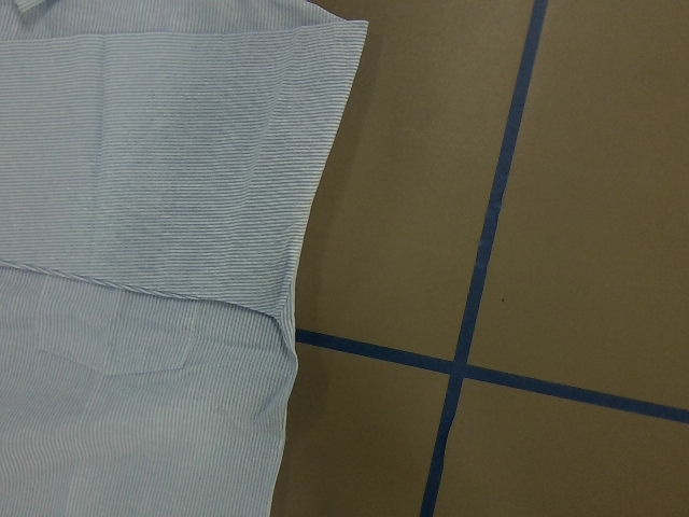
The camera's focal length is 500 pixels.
Estimate, in the real 3D scene, the distance from the spot at pixel 366,158 to the spot at pixel 473,462. Measure in centimetres. Digits only.
23.8
Report the depth value at the spot at pixel 186,226. Measure in centimetres. Digits only.
36.5
Report the depth value at the spot at pixel 402,172. Measure in centimetres. Digits only.
36.9
Is distance camera to the spot at pixel 486,491 smaller than 17 cm? Return a boolean.
false
What's the distance to the spot at pixel 281,86 from the camera position? Measure in centimetres. Digits only.
36.4
Not the pixel distance, the real one: how far is the spot at pixel 186,226 from the spot at pixel 366,329? Measure in centimetres. Digits only.
15.2
Between the spot at pixel 281,86 and the spot at pixel 402,172, what's the distance? Measure in centimetres. Digits only.
10.8
The spot at pixel 473,462: less than 80 cm from camera? Return a boolean.
true
